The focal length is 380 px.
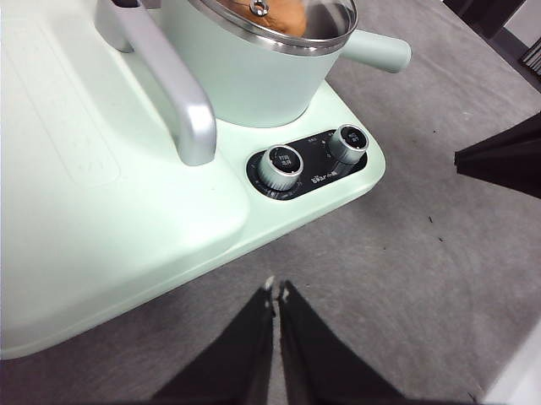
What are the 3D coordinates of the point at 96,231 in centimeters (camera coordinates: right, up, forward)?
(-9.7, -1.5, 20.7)

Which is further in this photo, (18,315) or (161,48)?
(161,48)

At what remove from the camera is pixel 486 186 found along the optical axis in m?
0.518

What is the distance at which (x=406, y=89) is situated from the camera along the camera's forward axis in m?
0.580

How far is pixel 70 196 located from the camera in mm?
213

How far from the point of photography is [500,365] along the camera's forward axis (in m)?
0.365

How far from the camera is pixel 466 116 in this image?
60.1 cm

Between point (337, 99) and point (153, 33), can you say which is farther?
point (337, 99)

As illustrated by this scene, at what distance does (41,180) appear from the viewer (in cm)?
21.2

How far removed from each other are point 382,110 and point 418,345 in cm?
31.6

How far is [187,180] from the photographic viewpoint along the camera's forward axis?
244 mm

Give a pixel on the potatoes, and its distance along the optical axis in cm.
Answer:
(286, 15), 31.5 cm

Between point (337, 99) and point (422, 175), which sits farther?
point (422, 175)

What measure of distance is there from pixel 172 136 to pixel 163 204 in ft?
0.172

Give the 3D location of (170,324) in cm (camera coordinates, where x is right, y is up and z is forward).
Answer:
(-7.7, -8.9, 28.1)

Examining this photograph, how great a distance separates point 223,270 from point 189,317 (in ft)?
0.156

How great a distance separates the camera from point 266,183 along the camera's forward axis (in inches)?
11.98

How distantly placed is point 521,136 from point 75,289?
26.2cm
